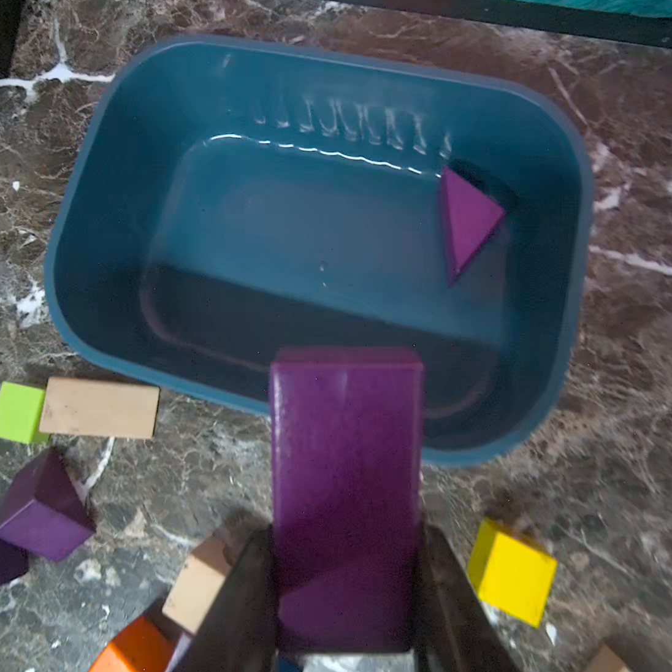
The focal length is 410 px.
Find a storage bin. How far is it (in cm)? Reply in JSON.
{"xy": [86, 244], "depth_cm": 21.7}
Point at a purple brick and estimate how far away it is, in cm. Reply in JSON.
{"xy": [347, 487], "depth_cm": 8.0}
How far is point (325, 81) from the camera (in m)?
0.21
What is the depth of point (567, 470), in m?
0.22
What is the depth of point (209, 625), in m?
0.07
